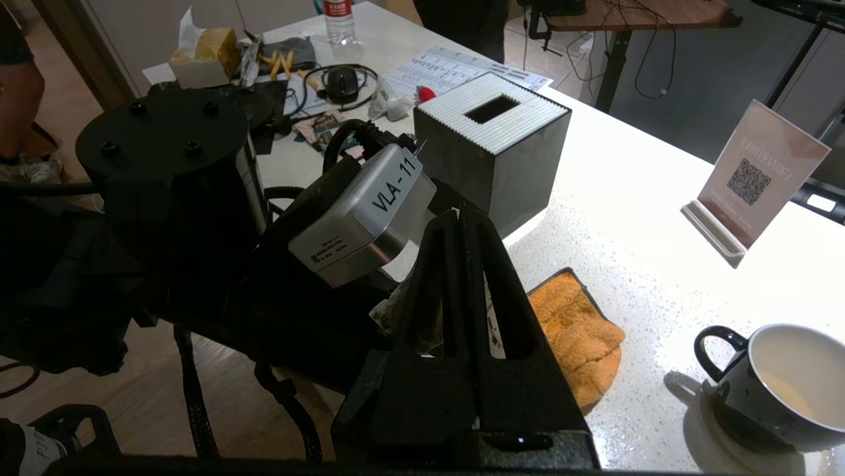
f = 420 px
Q: How broad is the black tissue box at (x=492, y=149)?
[A] 868 mm
[B] 1858 mm
[C] 189 mm
[D] 405 mm
A: C
Q: In three-dimensional space, how far apart are the black tissue box at (x=492, y=149) and the QR sign at (x=759, y=174)?
[A] 328 mm
[B] 211 mm
A: A
